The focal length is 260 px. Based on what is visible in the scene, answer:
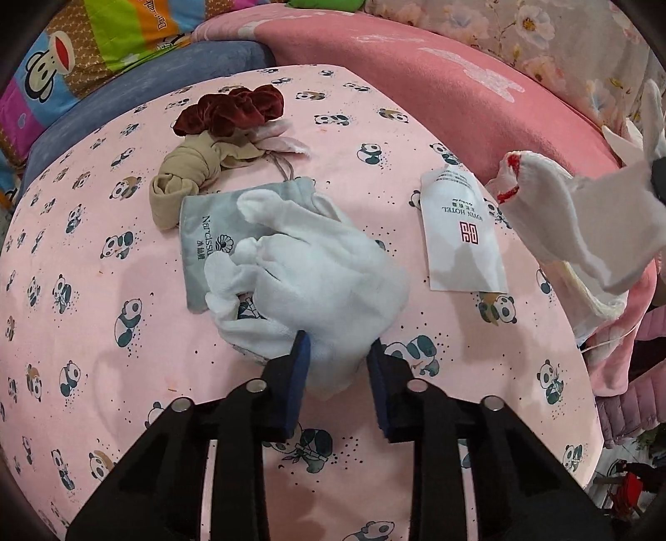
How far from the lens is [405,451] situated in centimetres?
10.5

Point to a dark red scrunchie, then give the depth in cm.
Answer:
(233,110), 13.0 cm

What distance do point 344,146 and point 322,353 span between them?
17.4 cm

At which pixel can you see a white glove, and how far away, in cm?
[316, 283], 11.0 cm

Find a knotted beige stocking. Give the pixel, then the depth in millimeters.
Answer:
(179, 187), 128 millimeters

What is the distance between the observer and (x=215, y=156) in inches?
5.77

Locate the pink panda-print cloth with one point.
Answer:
[104, 333]

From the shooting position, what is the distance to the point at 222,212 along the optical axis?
15.1 centimetres

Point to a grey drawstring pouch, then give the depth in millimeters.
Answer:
(204, 233), 144 millimeters

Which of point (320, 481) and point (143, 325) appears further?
point (143, 325)

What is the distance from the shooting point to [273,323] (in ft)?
0.367

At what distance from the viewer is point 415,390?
2.93 inches

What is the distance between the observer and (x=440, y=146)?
22.7 cm

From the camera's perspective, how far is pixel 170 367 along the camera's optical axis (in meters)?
0.110

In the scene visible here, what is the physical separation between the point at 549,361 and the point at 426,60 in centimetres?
45.5

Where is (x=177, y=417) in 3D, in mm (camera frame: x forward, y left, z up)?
(58, 50, -44)

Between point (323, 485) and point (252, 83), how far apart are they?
1.363 feet

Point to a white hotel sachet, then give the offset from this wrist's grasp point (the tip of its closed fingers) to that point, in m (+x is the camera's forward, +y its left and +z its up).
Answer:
(458, 237), offset (0.029, -0.081, 0.059)

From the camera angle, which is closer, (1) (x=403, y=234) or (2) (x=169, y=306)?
(2) (x=169, y=306)

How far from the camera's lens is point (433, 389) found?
75 millimetres

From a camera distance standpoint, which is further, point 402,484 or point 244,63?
point 244,63

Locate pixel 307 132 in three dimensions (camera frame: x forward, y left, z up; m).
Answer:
(0.209, 0.029, 0.128)
